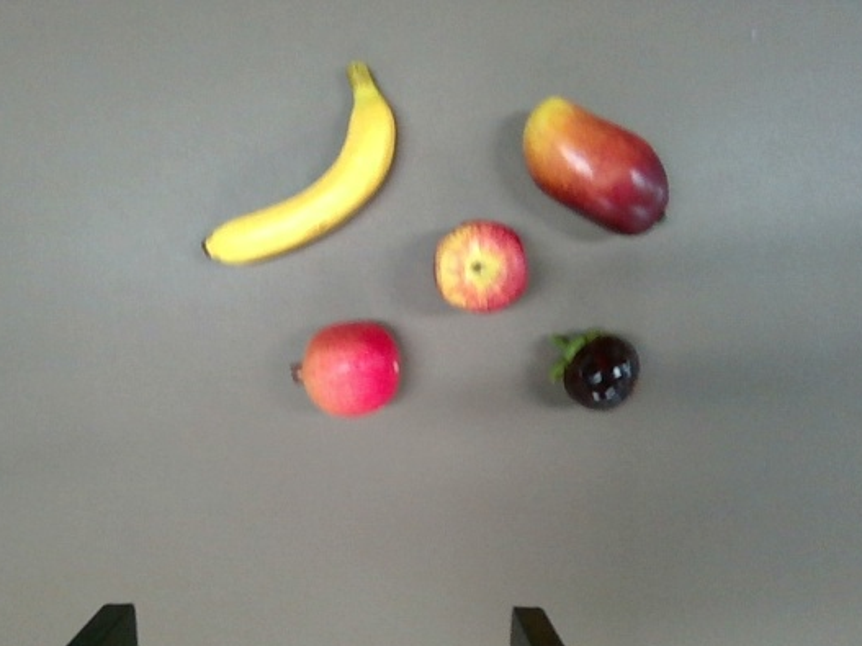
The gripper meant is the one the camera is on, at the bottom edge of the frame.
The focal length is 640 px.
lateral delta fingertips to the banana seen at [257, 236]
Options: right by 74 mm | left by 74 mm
left by 74 mm
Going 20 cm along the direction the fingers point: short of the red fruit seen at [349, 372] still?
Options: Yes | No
Yes
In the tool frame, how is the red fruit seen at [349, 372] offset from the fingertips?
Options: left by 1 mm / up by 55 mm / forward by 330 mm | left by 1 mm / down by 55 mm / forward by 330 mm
left by 1 mm / up by 55 mm / forward by 330 mm
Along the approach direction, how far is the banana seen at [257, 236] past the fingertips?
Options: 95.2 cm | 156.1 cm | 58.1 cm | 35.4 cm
35.4 cm
